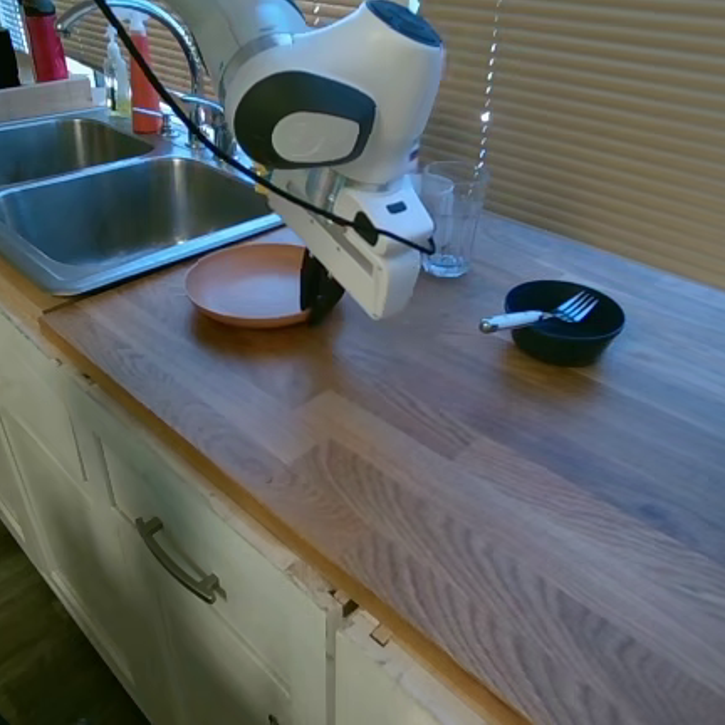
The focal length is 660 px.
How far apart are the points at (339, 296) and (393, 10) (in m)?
0.289
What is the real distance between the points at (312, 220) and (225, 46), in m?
0.193
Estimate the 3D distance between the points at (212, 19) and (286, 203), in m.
0.199
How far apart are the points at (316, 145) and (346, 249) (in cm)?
14.5
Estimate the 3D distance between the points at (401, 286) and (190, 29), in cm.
27.9
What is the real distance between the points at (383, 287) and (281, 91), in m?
0.198
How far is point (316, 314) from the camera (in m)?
0.711
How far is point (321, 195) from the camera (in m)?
0.587
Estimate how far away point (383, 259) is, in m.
0.576
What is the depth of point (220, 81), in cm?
50.6
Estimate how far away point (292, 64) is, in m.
0.468
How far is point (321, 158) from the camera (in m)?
0.508
